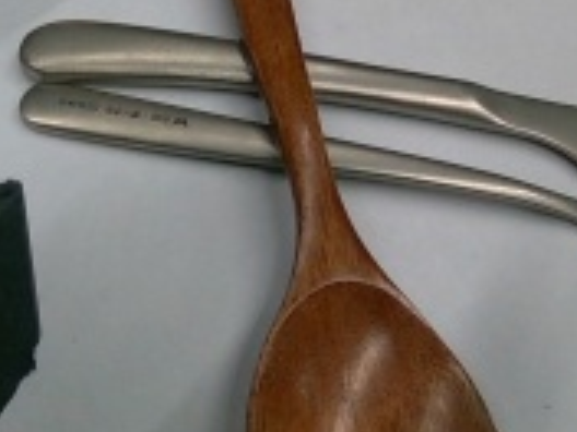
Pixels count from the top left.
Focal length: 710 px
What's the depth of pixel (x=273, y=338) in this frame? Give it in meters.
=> 0.124 meters
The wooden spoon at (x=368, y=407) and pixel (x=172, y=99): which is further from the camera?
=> pixel (x=172, y=99)
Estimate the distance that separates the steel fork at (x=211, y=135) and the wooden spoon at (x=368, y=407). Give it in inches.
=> 2.7 inches
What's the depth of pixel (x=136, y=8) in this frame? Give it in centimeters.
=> 18.3 centimeters
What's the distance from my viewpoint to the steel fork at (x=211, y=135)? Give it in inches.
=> 6.2 inches
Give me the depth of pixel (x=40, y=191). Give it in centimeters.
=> 15.1 centimeters
